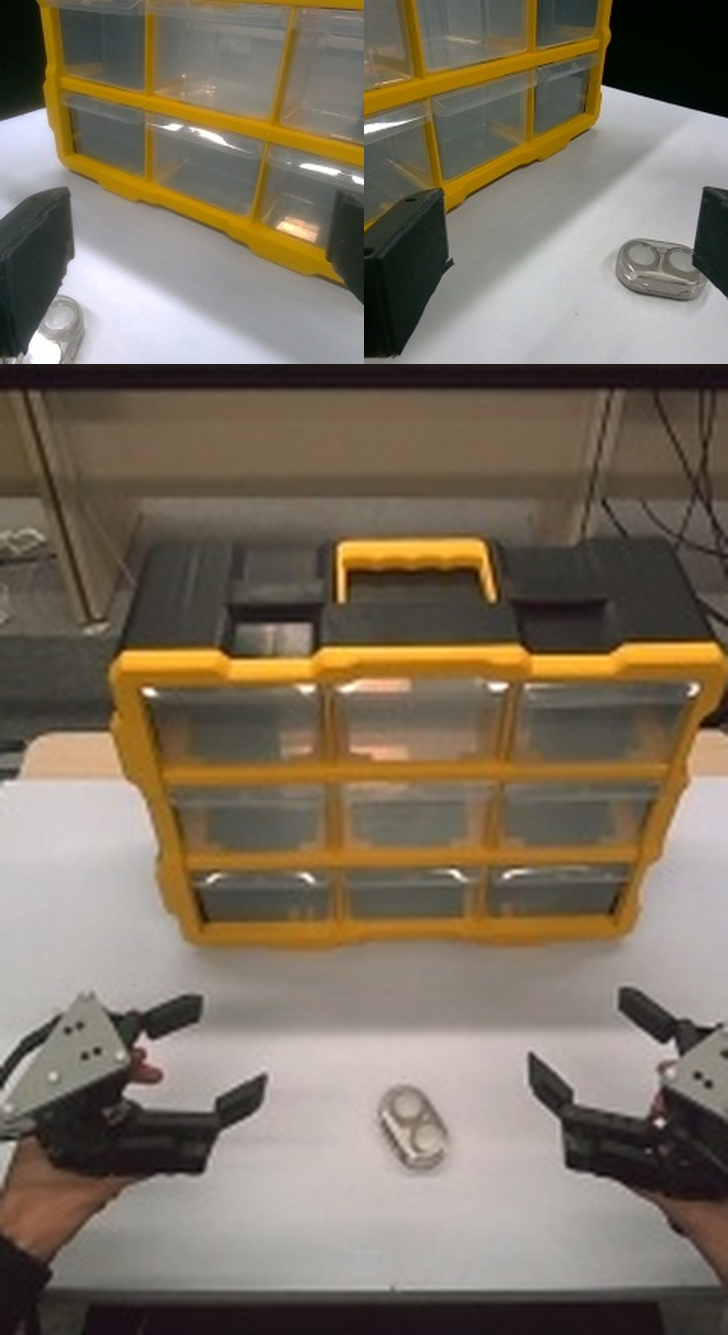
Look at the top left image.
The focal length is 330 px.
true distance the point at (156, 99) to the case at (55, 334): 209 millimetres
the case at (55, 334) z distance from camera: 204 millimetres
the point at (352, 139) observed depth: 234 millimetres
